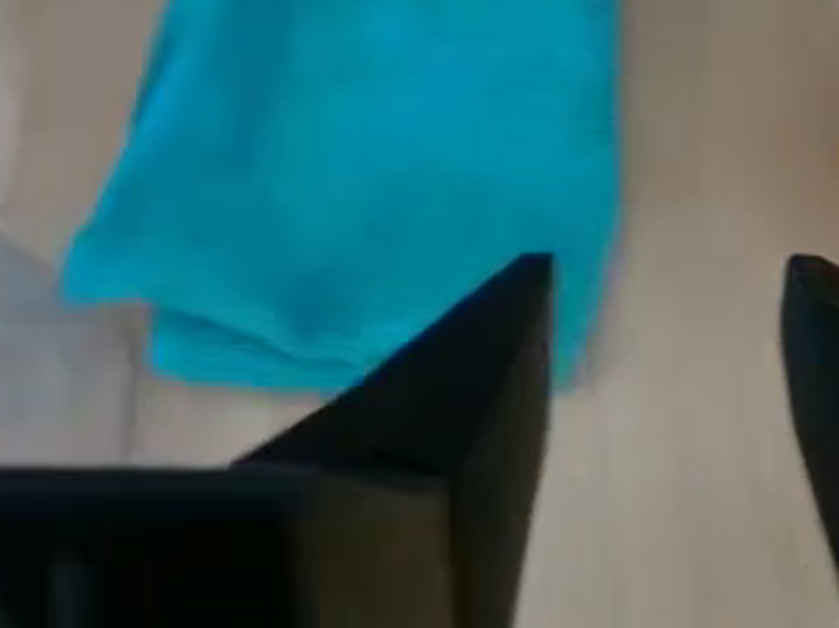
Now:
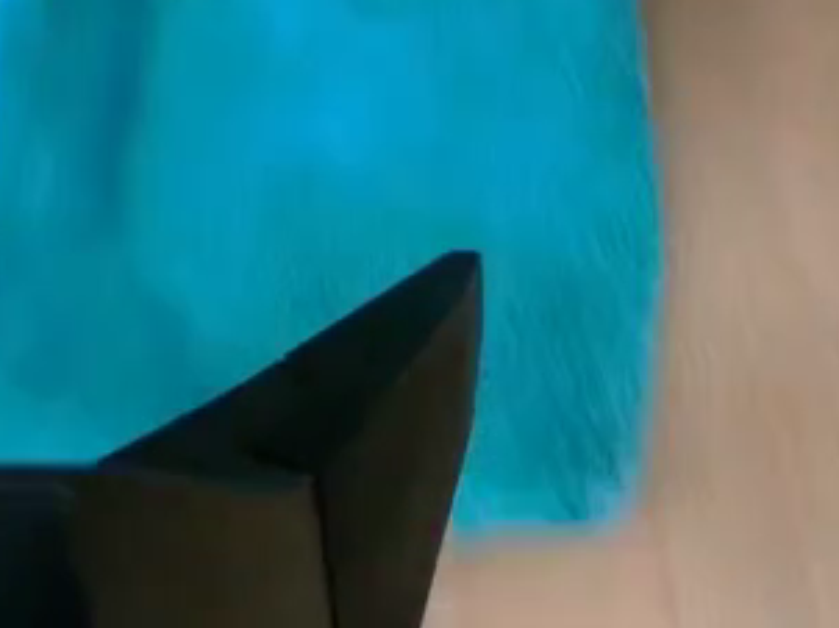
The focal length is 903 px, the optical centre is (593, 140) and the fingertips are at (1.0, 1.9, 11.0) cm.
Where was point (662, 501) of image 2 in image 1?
[603, 380]
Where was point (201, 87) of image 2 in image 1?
[320, 82]
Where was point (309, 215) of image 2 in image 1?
[386, 174]
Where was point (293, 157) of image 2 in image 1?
[378, 135]
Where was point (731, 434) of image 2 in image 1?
[655, 335]
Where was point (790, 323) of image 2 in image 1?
[702, 265]
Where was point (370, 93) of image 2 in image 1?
[434, 95]
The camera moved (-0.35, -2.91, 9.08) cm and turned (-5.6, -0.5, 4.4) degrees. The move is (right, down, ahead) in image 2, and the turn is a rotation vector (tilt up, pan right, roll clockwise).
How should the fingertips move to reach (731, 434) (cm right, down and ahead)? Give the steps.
Same point in image 1: (655, 335)
Lens distortion: small
Without the rotation = (655, 335) rotated by (5.6, 0.5, -4.4) degrees = (673, 239)
Shift in y = 239 - 434 = -195 px
Pixels from centre = 239 - 140 = 99 px
Depth = (focal length * move down - pixels from centre * move ahead) / shift = (903 * (-2.91) - 99 * 9.08) / (-195) = (-2627.73 - 898.92) / (-195) = -3526.65 / (-195) = 18.1 cm
Right of the camera = (x - centre x) * depth / focal length = (731 - 593) * 18.1 / 903 = 2.8 cm
Down from the camera = (y - centre y) * depth / focal length = (434 - 140) * 18.1 / 903 = 5.9 cm
Offset = (right, down, depth) - fingertips = (2.8, 5.9, 18.1) - (1.0, 1.9, 11.0) = (1.8, 4.0, 7.1) cm
Is that point where the fingertips would close? no
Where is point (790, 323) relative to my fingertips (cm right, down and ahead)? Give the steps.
Same point in image 1: (702, 265)
Lens distortion: small
Without the rotation = (702, 265) rotated by (5.6, 0.5, -4.4) degrees = (715, 167)
Shift in y = 167 - 323 = -156 px
Pixels from centre = 167 - 140 = 27 px
Depth = (focal length * move down - pixels from centre * move ahead) / shift = (903 * (-2.91) - 27 * 9.08) / (-156) = (-2627.73 - 245.16) / (-156) = -2872.89 / (-156) = 18.4 cm
Right of the camera = (x - centre x) * depth / focal length = (790 - 593) * 18.4 / 903 = 4.0 cm
Down from the camera = (y - centre y) * depth / focal length = (323 - 140) * 18.4 / 903 = 3.7 cm
Offset = (right, down, depth) - fingertips = (4.0, 3.7, 18.4) - (1.0, 1.9, 11.0) = (3.0, 1.8, 7.4) cm
Is that point where the fingertips would close? no
